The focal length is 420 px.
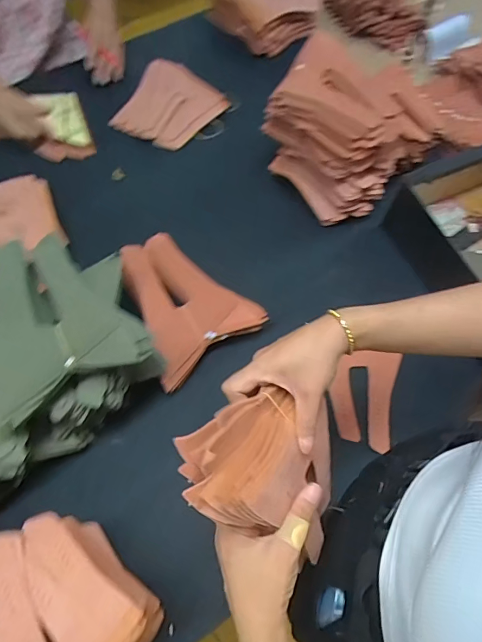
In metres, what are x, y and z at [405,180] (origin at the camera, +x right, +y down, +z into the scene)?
(0.258, -0.221, 0.659)

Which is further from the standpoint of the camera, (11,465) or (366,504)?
(11,465)

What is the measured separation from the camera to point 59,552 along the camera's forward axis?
40.8 cm

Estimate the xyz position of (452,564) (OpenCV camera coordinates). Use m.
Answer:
(0.109, 0.126, 0.216)

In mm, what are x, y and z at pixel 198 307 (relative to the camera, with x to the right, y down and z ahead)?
(-63, -20, 616)

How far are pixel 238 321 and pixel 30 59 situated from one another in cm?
73.2

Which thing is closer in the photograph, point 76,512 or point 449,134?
point 76,512

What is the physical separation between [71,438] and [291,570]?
0.33 metres

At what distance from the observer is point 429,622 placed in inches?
8.09

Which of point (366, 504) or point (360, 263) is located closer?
point (366, 504)

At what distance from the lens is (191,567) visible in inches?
22.09

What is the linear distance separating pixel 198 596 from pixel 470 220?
72.3 centimetres

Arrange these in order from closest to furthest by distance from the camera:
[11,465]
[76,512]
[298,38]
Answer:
[11,465] → [76,512] → [298,38]

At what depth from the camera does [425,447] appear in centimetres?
42.7

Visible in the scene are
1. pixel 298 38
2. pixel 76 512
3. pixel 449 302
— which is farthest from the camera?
pixel 298 38

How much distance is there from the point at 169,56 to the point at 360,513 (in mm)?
910

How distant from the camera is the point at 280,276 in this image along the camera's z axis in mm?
709

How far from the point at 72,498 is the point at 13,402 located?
0.551ft

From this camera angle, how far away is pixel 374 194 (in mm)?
696

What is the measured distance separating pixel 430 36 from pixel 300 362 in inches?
37.78

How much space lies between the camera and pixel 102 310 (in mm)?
477

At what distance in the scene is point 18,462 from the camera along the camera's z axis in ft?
1.57

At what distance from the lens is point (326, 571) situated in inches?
16.89
